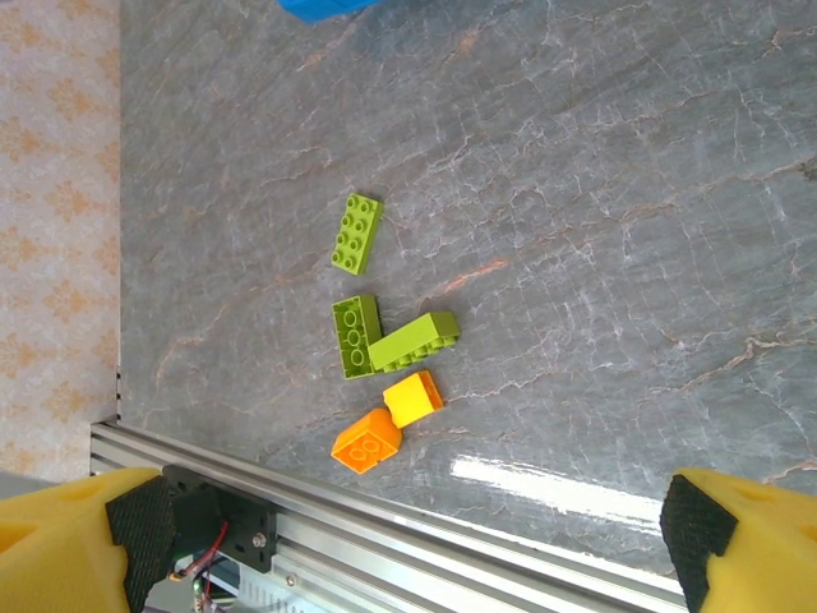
For alignment with the rectangular orange plastic brick at (373,439), the direction of travel is left.
Right now, the lime-green brick at (435,331) is 26 cm from the gripper tips.
Only counting the approach direction, the rectangular orange plastic brick at (373,439) is forward of the fingertip plane by 23 cm.
